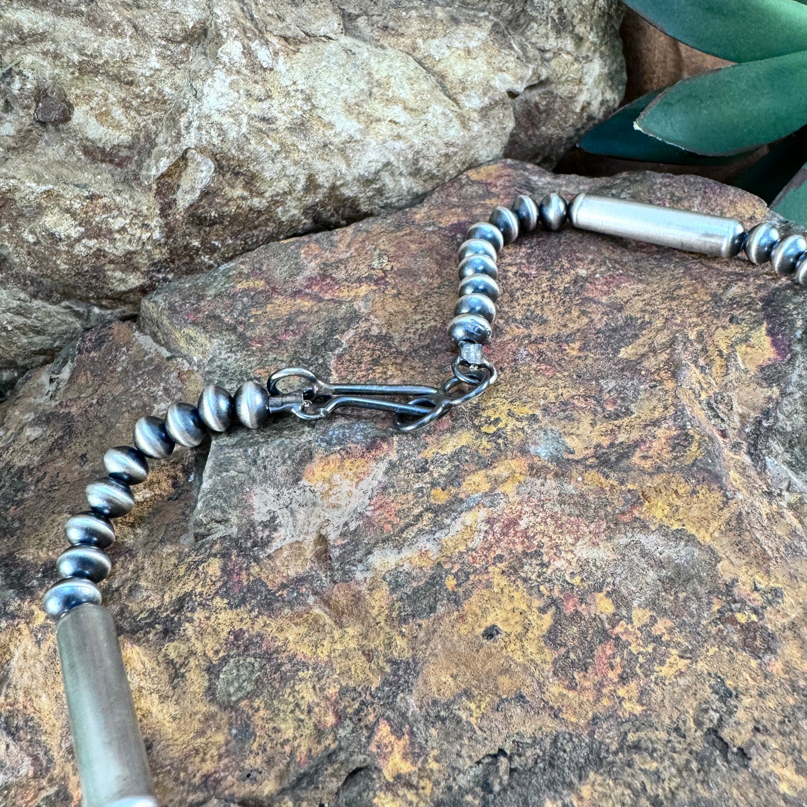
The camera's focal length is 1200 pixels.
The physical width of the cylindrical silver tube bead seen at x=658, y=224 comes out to 5 mm.
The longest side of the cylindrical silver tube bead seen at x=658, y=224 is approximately 25 mm.
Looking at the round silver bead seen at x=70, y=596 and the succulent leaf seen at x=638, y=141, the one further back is the succulent leaf.
